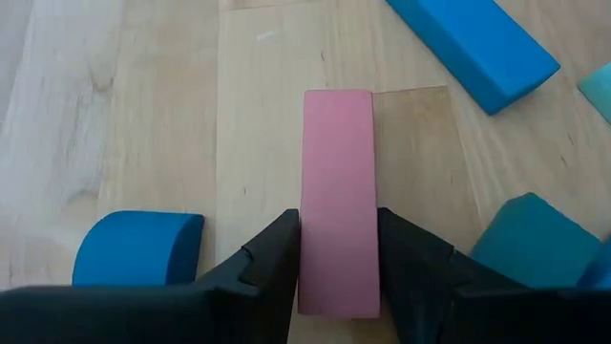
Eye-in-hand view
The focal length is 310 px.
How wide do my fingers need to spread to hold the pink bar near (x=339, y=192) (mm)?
Something like 24 mm.
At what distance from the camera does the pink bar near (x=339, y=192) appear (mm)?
Estimated at 100 mm.
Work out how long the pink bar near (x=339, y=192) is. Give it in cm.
About 7.4 cm.
